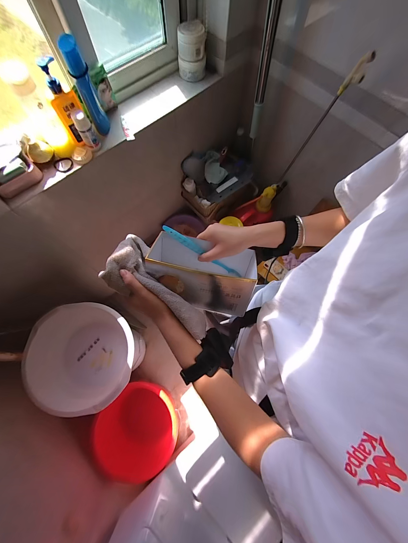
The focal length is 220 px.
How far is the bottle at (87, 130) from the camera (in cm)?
62.7
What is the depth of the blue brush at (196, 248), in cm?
42.2
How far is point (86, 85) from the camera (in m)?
0.59
